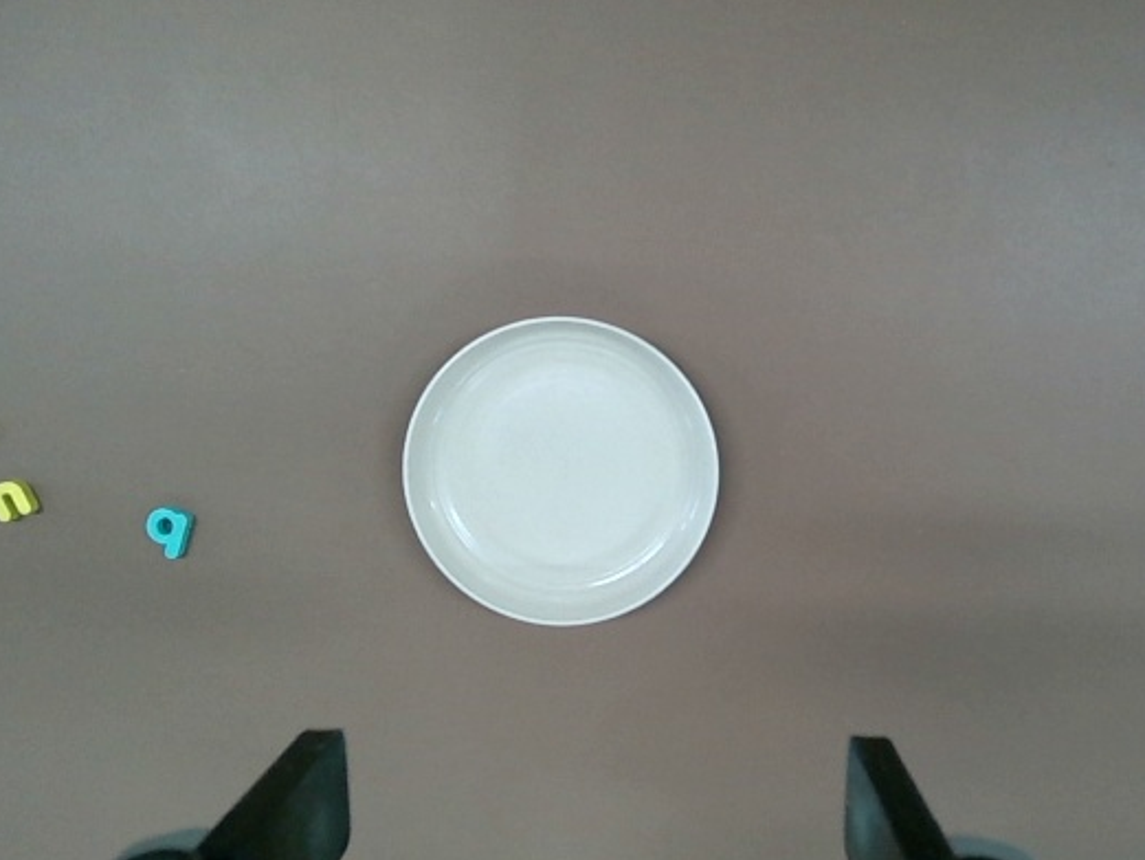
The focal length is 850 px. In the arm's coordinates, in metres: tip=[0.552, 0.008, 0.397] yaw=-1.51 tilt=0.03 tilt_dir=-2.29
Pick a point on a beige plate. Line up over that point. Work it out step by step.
Beige plate: pixel (559, 469)
Spot straight below the gripper: (626, 457)
Gap right in the image ≈ -0.045 m
Gap up in the image ≈ -0.008 m
Image right, in the arm's axes = (cos(yaw), sin(yaw)) = (cos(-1.51), sin(-1.51)) = (0.061, -0.998)
Image up, in the arm's axes = (-sin(yaw), cos(yaw)) = (0.998, 0.061)
Move = gap right × image right + gap up × image up = -0.045 × (0.061, -0.998) + (-0.008) × (0.998, 0.061) = (-0.011, 0.044) m
Goal = tip + move = (0.552, 0.008) + (-0.011, 0.044) = (0.541, 0.052) m
Length of the move = √((-0.011)² + 0.044²) = 0.045 m
Lined up before the move (within 0.02 m)? 0.045 ≥ 0.02, so no
